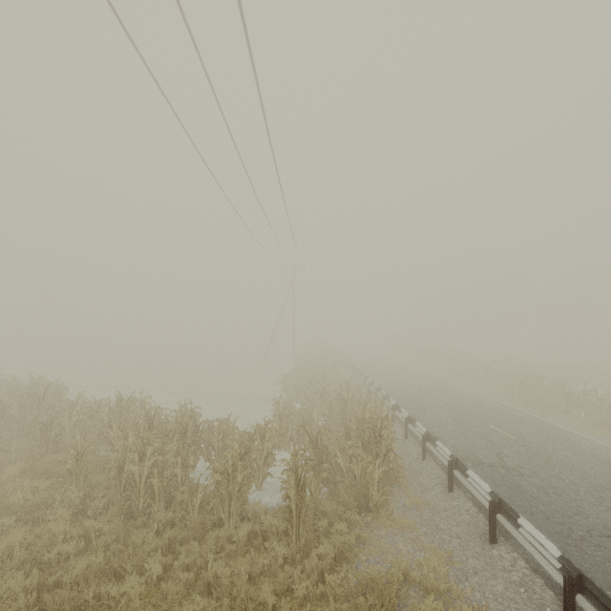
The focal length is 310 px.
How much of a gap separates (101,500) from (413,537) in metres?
7.45

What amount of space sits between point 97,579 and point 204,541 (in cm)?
188

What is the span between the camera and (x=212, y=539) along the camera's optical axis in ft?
20.2

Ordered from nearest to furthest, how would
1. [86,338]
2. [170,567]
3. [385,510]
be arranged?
1. [170,567]
2. [385,510]
3. [86,338]

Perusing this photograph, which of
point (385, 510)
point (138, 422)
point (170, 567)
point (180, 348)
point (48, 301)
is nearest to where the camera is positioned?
point (170, 567)

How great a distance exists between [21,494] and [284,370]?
93.1 feet

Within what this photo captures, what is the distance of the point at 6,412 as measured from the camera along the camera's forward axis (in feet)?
36.0

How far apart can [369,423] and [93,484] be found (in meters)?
7.92

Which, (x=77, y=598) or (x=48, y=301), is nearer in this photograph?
(x=77, y=598)

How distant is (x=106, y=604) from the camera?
16.6ft

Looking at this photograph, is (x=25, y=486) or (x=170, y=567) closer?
(x=170, y=567)

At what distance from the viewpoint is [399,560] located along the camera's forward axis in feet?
19.7

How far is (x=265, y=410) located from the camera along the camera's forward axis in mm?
19203

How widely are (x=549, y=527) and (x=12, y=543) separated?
1103cm

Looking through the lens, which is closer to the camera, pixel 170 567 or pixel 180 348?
pixel 170 567

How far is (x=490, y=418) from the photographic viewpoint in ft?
48.8

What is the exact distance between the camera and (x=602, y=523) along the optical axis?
6.93m

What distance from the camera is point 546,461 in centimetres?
1011

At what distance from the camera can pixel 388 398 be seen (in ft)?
54.9
